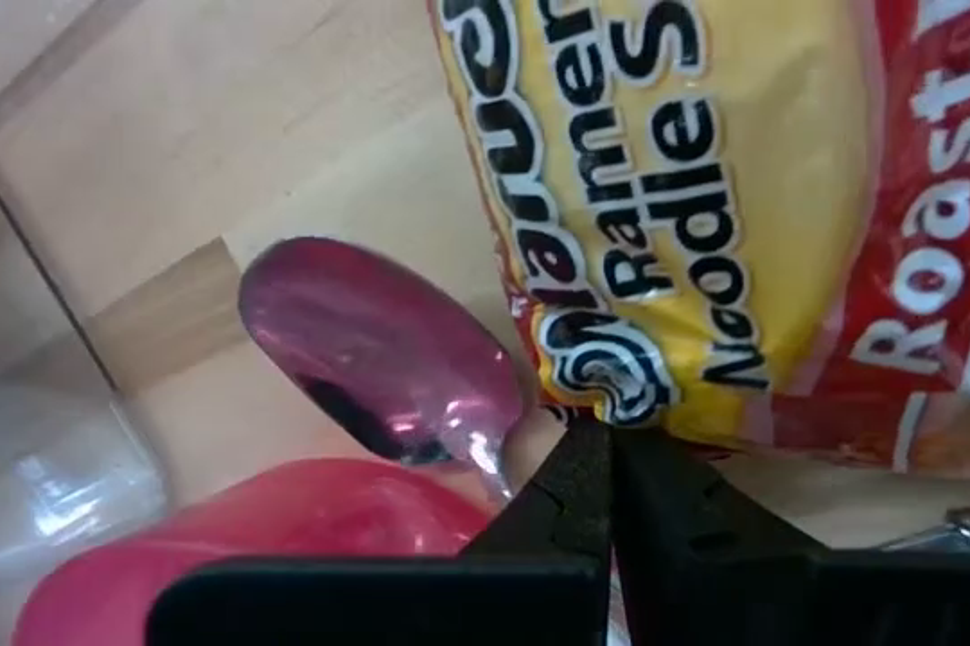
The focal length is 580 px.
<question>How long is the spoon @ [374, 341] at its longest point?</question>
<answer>55mm</answer>
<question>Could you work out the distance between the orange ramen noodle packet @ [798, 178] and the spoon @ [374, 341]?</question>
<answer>71mm</answer>
